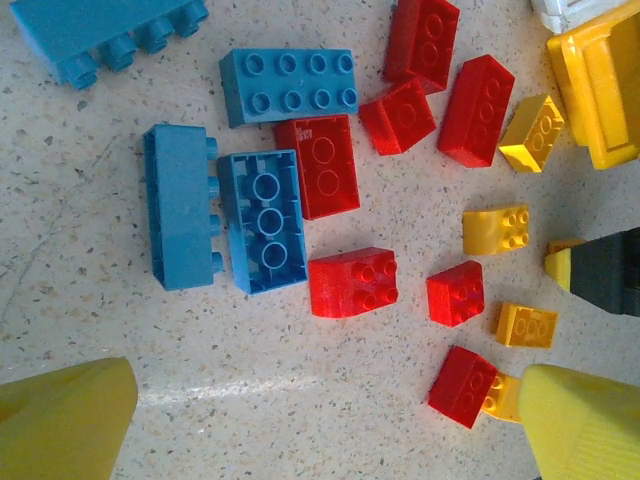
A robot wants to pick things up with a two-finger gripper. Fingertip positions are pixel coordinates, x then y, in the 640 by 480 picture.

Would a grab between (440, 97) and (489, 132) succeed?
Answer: Yes

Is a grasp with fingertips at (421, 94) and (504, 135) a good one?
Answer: No

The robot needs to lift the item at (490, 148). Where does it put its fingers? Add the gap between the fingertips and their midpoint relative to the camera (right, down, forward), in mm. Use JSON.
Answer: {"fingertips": [[441, 167], [469, 51]], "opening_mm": 81, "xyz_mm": [90, -87, 257]}

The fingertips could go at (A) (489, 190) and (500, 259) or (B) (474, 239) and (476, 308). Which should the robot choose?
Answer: A

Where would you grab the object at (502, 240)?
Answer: [[491, 191], [492, 262]]

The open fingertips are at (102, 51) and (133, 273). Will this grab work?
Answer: No

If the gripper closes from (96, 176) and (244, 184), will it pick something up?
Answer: Yes

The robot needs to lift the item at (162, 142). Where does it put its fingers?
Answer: [[156, 105], [188, 299]]

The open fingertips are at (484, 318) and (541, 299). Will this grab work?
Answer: Yes

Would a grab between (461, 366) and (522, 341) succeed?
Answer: No

